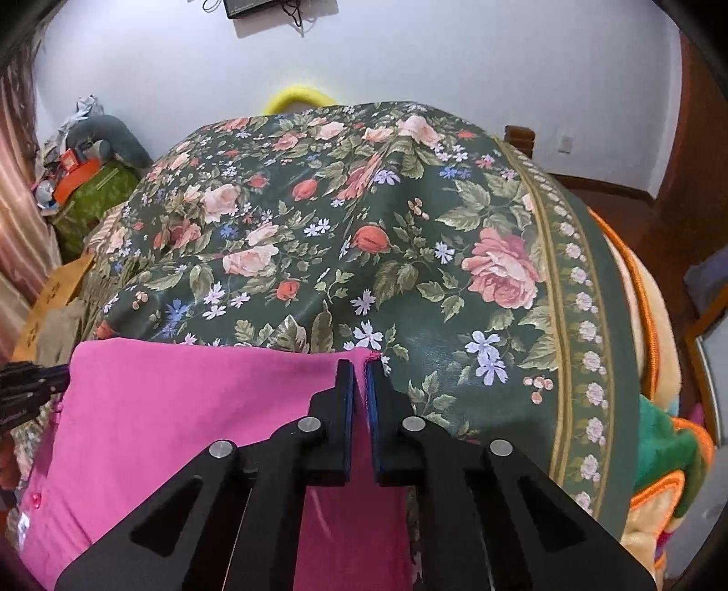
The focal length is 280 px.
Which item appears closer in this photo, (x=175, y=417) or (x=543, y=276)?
(x=175, y=417)

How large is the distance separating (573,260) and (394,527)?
0.183 m

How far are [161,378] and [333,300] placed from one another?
99 mm

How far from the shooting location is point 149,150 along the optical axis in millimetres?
1052

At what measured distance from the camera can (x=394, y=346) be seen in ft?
0.452

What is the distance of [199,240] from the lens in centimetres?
29.7

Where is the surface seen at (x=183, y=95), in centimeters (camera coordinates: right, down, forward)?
(-80.6, -96.8, 85.7)

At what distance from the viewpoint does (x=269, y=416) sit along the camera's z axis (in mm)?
107

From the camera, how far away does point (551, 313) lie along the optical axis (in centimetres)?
13.2

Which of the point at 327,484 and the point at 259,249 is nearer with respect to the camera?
the point at 327,484

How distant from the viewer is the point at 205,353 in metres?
0.122

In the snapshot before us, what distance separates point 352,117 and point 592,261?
1.171ft

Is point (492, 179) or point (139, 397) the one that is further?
point (492, 179)

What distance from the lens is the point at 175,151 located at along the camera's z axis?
0.401 meters

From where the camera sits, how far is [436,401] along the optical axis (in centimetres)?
12.1

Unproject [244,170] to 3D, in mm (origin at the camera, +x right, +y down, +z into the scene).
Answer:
(-155, -183, 339)

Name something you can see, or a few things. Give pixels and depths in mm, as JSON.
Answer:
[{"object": "flowered bedspread", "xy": [364, 227], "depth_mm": 151}]

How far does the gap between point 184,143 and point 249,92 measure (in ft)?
2.589
